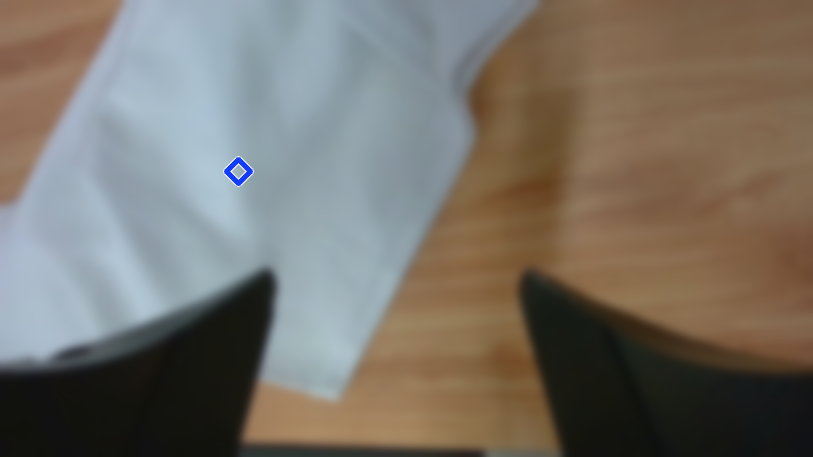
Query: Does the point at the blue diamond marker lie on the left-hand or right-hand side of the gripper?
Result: left
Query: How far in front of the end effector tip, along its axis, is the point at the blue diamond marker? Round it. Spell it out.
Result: seven centimetres
